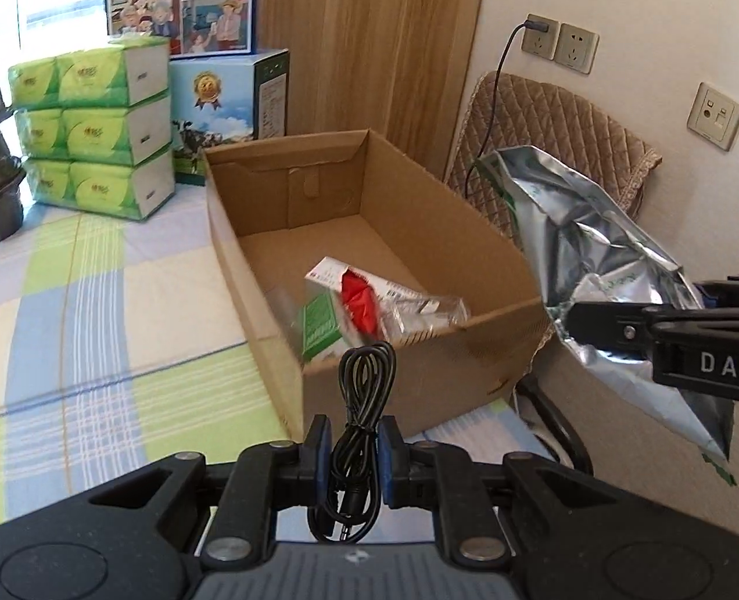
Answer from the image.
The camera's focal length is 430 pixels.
[request] What's the depth to pixel [623, 416], in inches? A rough figure will do.
[reply] As far as I can tell, pixel [623, 416] is 31 in from the camera.
[request] Which sits in front relative to the camera, pixel [237, 51] or pixel [723, 283]?
[reply] When pixel [237, 51] and pixel [723, 283] are compared by distance to the camera, the closer is pixel [723, 283].
[request] Relative to pixel [338, 418], how far back does pixel [20, 90] sit, in inches? A rough figure will do.
[reply] The difference in camera distance, pixel [20, 90] minus pixel [338, 418], is 6 in.
[request] Depth-wise, which is further back, pixel [29, 96] or pixel [689, 100]?
[reply] Between pixel [29, 96] and pixel [689, 100], the greater distance from the camera belongs to pixel [689, 100].
